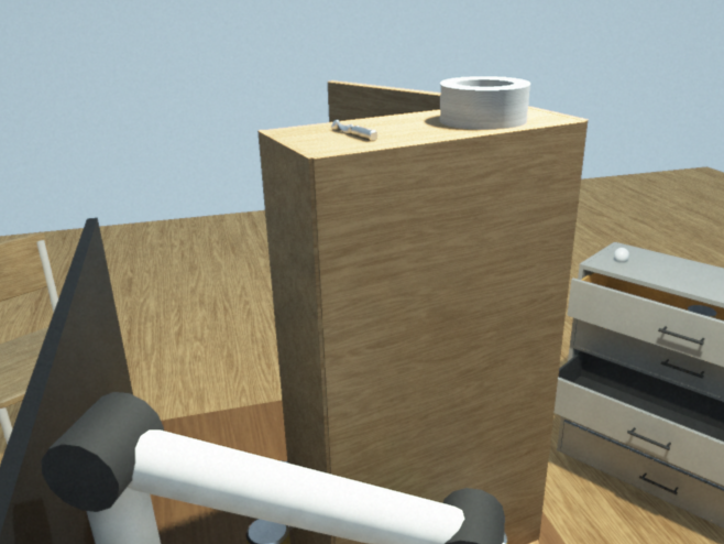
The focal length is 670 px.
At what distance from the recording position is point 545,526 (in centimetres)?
118.0

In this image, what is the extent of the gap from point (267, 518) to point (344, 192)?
35.1 centimetres

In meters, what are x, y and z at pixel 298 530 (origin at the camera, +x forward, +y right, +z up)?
(1.079, -0.103, -0.420)

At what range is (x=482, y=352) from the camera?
3.037ft

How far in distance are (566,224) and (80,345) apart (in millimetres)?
719

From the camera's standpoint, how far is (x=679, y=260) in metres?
2.31

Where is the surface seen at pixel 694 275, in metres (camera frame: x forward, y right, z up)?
(2.189, 1.105, -0.013)

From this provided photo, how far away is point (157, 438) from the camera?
641mm

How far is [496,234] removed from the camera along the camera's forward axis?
0.86m

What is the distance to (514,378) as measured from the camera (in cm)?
97.5

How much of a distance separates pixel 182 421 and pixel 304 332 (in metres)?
0.79

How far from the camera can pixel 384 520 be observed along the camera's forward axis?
0.70 metres

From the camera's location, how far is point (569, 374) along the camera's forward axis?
2421 mm

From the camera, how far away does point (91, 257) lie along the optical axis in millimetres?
1190

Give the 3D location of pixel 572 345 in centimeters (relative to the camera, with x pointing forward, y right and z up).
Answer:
(242.3, 77.3, -26.9)
